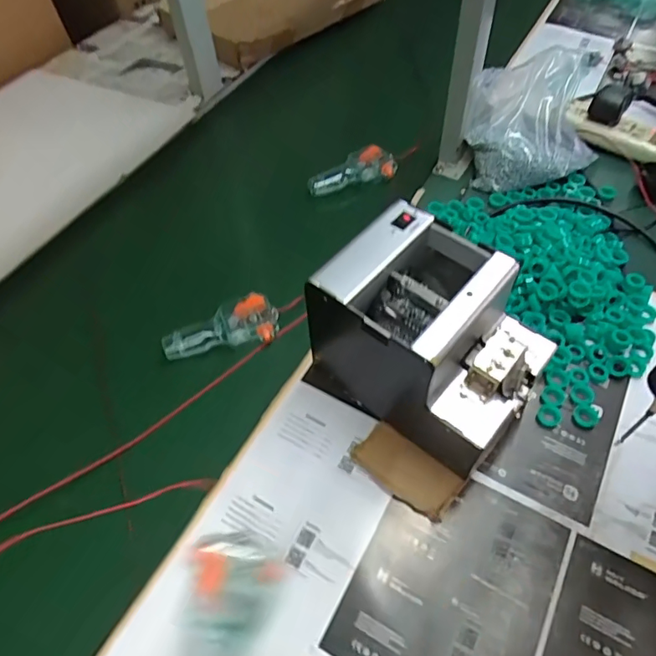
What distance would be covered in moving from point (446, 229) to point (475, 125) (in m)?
0.33

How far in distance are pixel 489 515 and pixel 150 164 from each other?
32.36 inches

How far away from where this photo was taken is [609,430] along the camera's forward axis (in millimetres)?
488

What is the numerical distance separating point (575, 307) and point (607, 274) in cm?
6.2

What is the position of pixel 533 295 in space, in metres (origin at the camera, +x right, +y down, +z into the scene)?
(0.221, -0.035, 0.546)

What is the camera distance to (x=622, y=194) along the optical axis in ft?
2.21

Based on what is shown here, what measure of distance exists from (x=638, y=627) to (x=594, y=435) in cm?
15.9

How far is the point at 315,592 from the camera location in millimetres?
414

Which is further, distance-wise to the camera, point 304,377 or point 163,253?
point 163,253

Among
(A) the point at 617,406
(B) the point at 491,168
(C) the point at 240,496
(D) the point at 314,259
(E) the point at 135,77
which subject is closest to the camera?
(C) the point at 240,496

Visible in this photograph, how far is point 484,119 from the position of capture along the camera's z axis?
68.3cm

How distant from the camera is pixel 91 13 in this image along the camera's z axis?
1.11 meters

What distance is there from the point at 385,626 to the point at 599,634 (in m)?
0.17

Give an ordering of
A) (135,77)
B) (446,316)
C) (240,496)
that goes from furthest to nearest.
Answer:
(135,77) > (240,496) > (446,316)

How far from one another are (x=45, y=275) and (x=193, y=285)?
29.3cm

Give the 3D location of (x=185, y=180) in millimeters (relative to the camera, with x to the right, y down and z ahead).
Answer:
(-269, -279, 960)

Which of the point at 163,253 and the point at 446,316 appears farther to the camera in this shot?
the point at 163,253

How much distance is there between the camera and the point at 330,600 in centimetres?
41.1

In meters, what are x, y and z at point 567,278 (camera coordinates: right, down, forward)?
(0.265, -0.055, 0.563)

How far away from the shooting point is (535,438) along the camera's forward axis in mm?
487

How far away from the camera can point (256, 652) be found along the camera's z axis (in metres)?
0.39

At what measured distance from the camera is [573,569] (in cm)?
42.0
